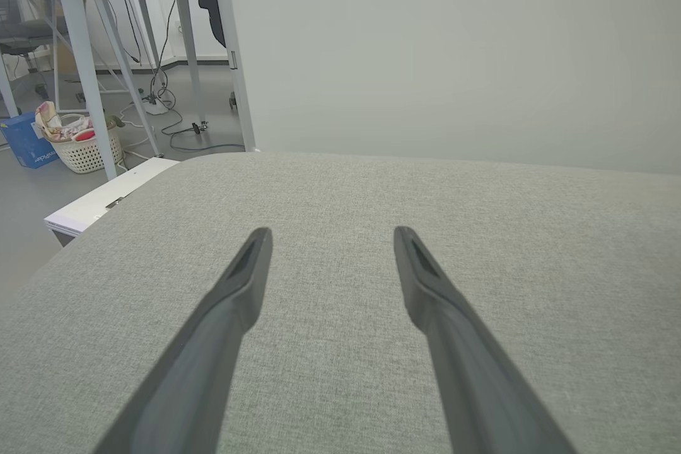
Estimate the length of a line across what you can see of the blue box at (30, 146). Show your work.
Actual size ≈ 21.1 cm
Edge pixels: (15, 117), (41, 166)
Size in pixels = sqrt((41 - 15)^2 + (166 - 117)^2) = 55 px
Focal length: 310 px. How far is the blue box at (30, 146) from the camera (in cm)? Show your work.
Distance from the camera = focal length * actual size / size in pixels = 310 * 21.1 / 55 = 118.9 cm
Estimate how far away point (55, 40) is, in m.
1.741
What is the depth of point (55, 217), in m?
0.674
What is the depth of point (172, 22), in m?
2.464
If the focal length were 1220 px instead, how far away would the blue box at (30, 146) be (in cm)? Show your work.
Distance from the camera = focal length * actual size / size in pixels = 1220 * 21.1 / 55 = 468.0 cm
